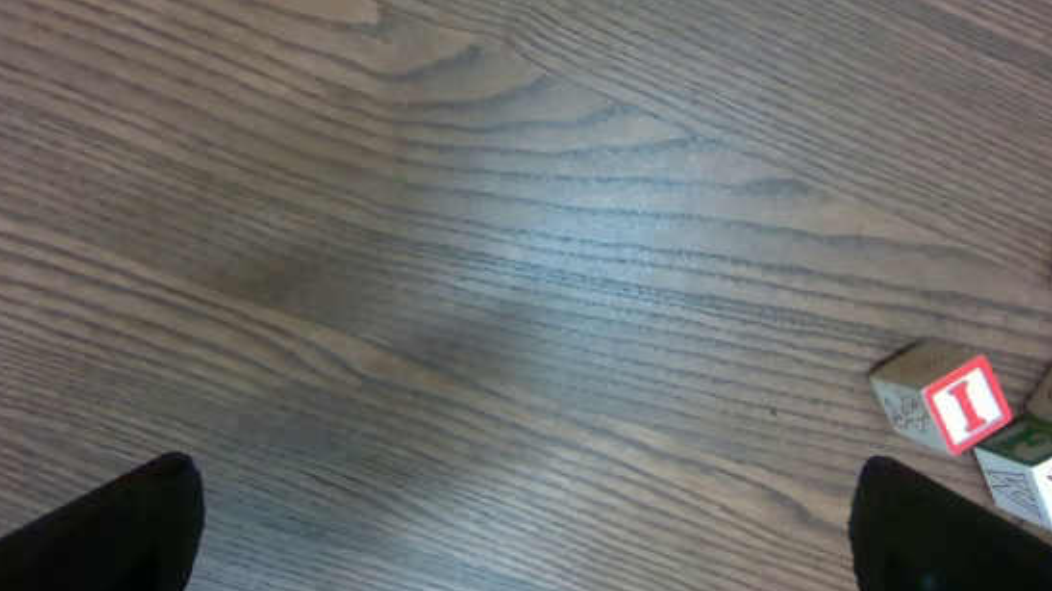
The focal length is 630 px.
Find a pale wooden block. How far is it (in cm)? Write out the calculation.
Pixel: (935, 384)
Edge pixels: (916, 346), (967, 448)
Span in pixels = sqrt((967 - 916)**2 + (448 - 346)**2) = 114 px
Real span ~ 4.3 cm
Depth = focal length * real span / span in pixels = 630 * 4.3 / 114 = 23.8 cm
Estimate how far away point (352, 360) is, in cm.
23.9
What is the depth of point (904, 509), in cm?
7.7
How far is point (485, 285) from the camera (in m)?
0.244
